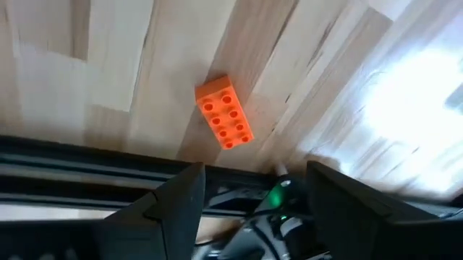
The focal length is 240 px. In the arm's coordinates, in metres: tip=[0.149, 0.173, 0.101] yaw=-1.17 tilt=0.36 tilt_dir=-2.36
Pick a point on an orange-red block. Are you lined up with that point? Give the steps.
Orange-red block: pixel (218, 101)
Going straight down, the gripper lands at: (230, 64)
Error right in the image ≈ -0.013 m
Error up in the image ≈ -0.023 m
Image right, in the arm's axes = (cos(yaw), sin(yaw)) = (cos(-1.17), sin(-1.17)) = (0.390, -0.921)
Image up, in the arm's axes = (-sin(yaw), cos(yaw)) = (0.921, 0.390)
Move = error right × image right + error up × image up = -0.013 × (0.390, -0.921) + (-0.023) × (0.921, 0.390) = (-0.026, 0.003) m
New position = tip + move = (0.149, 0.173) + (-0.026, 0.003) = (0.123, 0.176) m
Distance to move = √((-0.026)² + 0.003²) = 0.026 m
Lined up (within 0.02 m)? 0.026 ≥ 0.02, so no
